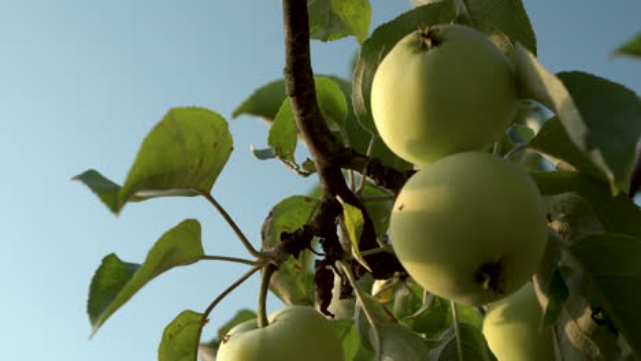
Input: Compare the leaf stem at <233, 226> with the sunlit leaf at <170, 160>: which one is closer to the camera?
(A) the leaf stem (B) the sunlit leaf
Output: B
Input: real length of the leaf stem at <233, 226>?
(A) 4.0 cm (B) 8.1 cm (C) 5.7 cm (D) 2.8 cm
Output: A
Input: Could you estimate how far the green apple at <470, 227> is from the camera?
(A) 41.5 cm (B) 25.8 cm (C) 16.0 cm
Output: A
Input: Planning a pinch grasp on the green apple at <470, 227>: how wide is it?
(A) 8.5 cm (B) 5.9 cm (C) 12.4 cm
Output: B
Input: Distance of the apple stem at <263, 296> from the lens?
(A) 28.2 cm (B) 178.3 cm (C) 96.4 cm (D) 52.1 cm
Output: D
Input: what's the real distance the sunlit leaf at <170, 160> to the apple stem at <263, 296>
(A) 4.7 cm (B) 19.1 cm (C) 2.4 cm (D) 9.5 cm
Output: D
